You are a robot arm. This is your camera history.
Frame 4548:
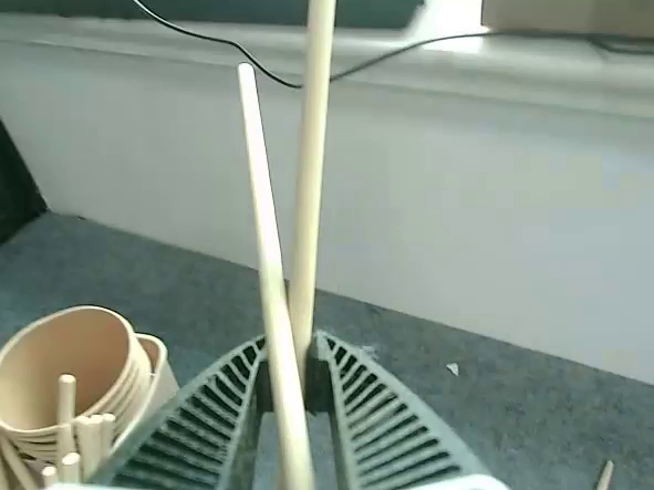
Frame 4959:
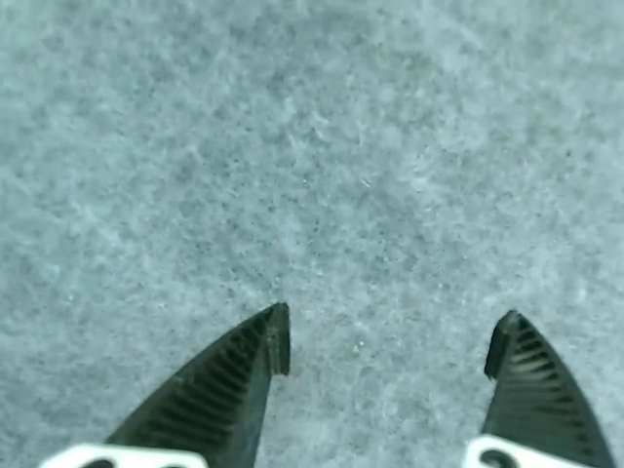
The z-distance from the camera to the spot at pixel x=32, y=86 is 125 millimeters.
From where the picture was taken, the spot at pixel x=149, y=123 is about 127 millimeters away.
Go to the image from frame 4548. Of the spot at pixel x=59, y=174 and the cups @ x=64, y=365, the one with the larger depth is the spot at pixel x=59, y=174.
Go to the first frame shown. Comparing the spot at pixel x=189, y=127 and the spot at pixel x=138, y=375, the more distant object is the spot at pixel x=189, y=127.
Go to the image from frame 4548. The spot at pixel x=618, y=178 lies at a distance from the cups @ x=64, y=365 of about 363 millimeters.
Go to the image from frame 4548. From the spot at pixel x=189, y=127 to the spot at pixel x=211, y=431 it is 416 millimeters.
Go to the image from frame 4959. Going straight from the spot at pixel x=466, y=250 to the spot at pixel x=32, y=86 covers 135 millimeters.
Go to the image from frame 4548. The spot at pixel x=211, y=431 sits 91 millimeters from the camera.
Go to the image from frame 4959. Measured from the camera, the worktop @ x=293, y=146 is 130 millimeters away.
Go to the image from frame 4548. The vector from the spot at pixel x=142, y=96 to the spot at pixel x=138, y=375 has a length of 299 millimeters.
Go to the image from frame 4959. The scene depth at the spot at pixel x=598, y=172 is 137 millimeters.
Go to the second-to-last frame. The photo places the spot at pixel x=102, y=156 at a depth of 555 millimeters.
